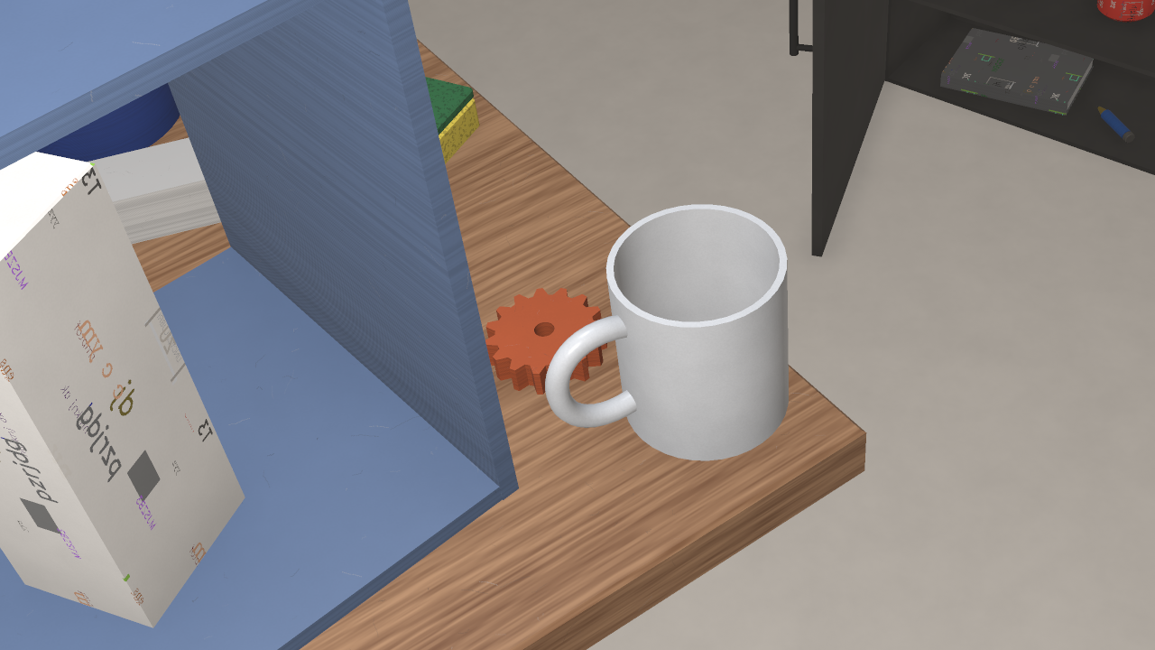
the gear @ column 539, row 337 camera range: 65 centimetres.
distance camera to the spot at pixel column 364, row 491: 60 centimetres.
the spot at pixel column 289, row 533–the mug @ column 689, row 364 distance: 18 centimetres.
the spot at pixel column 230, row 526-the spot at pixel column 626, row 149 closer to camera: The spot at pixel column 230, row 526.
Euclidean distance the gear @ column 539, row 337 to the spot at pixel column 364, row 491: 11 centimetres.
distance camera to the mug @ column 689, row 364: 56 centimetres.
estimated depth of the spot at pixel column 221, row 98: 61 centimetres.
